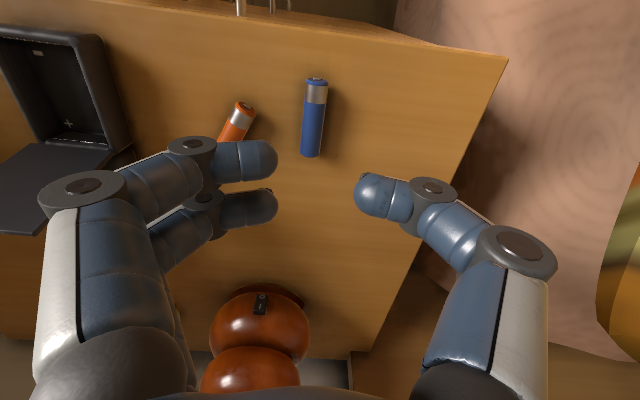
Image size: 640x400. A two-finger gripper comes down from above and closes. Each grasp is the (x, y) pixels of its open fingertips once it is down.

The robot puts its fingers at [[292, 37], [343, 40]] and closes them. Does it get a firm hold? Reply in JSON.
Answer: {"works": false, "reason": "misses"}

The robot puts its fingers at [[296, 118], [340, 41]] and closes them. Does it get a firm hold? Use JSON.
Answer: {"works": false, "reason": "finger_hits_object"}

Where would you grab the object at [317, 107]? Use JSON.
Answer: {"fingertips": [[285, 113], [340, 120]]}

